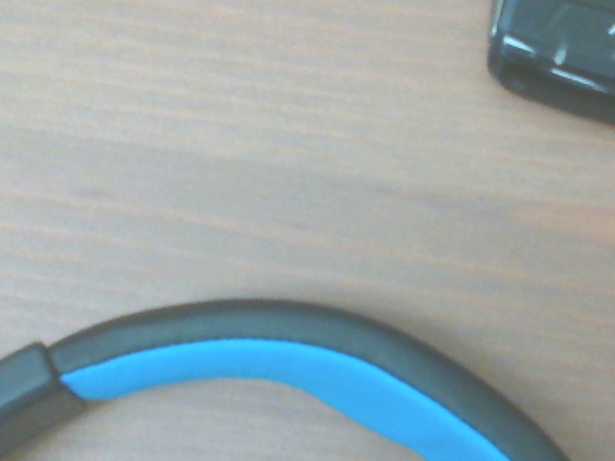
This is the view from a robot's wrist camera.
(1) How far is the spot at pixel (x=290, y=311) from where the picture was taken, in cm?
Solution: 15.8 centimeters
(2) What depth would a depth sensor at the camera report for the spot at pixel (x=508, y=283), in cm?
Solution: 17.7 centimeters
(3) How much distance separates the camera from the spot at pixel (x=596, y=204), in cm?
Solution: 17.8 centimeters
(4) What is the distance between the camera and the spot at pixel (x=156, y=208), in cm?
Solution: 18.1 centimeters
(5) Find the distance between the spot at pixel (x=326, y=68) and the spot at pixel (x=290, y=311). (in cm)
Solution: 4.7 centimeters
(6) Can you tell how far the spot at pixel (x=84, y=149) is from the camera, in cm?
Solution: 18.3 centimeters
